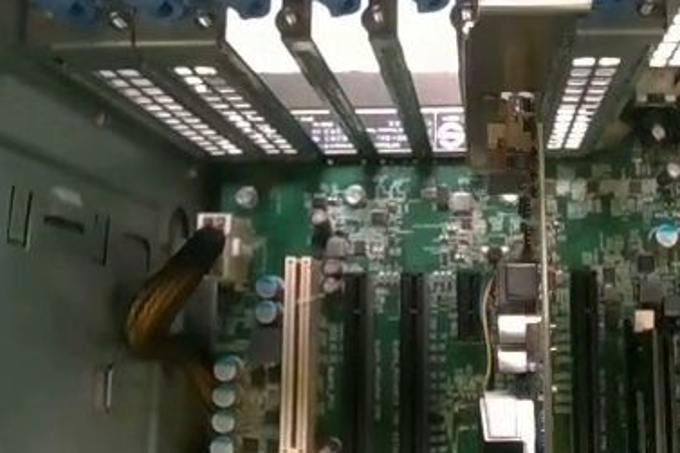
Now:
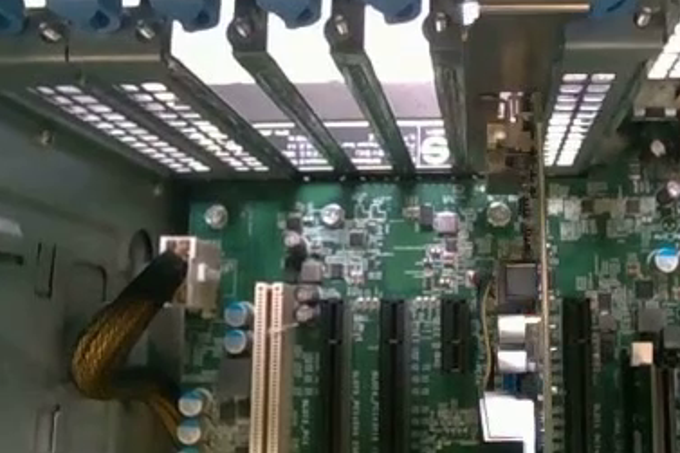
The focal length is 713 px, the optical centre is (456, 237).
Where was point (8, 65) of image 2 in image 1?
[79, 50]
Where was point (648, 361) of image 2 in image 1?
[650, 328]
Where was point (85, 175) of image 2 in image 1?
[133, 155]
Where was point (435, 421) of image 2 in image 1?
[452, 386]
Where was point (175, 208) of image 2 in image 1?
[208, 189]
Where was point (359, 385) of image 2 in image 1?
[381, 353]
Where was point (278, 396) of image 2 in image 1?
[307, 361]
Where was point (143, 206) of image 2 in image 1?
[180, 186]
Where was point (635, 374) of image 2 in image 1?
[638, 340]
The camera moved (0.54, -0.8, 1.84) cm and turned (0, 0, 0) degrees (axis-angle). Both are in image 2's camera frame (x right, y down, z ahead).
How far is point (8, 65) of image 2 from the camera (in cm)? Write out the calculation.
In image 1: (79, 50)
Lens distortion: small
With the camera's turn undone = (79, 50) rotated by (0, 0, 0) degrees = (79, 50)
Parallax in x = 79 - 8 = 71 px
Pixels from centre = 79 - 456 = -377 px
Depth = (focal length · move right - pixels from centre · move ahead) / parallax = (713 · 0.54 - (-377) · 1.84) / 71 = (385.02 - (-693.68)) / 71 = 1078.7 / 71 = 15.2 cm
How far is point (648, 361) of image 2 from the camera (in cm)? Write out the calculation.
In image 1: (650, 328)
Lens distortion: small
With the camera's turn undone = (650, 328) rotated by (0, 0, 0) degrees = (650, 328)
Parallax in y = 328 - 361 = -33 px
Pixels from centre = 328 - 237 = 91 px
Depth = (focal length · move down - pixels from centre · move ahead) / parallax = (713 · (-0.8) - 91 · 1.84) / (-33) = (-570.4 - 167.44) / (-33) = -737.84 / (-33) = 22.4 cm
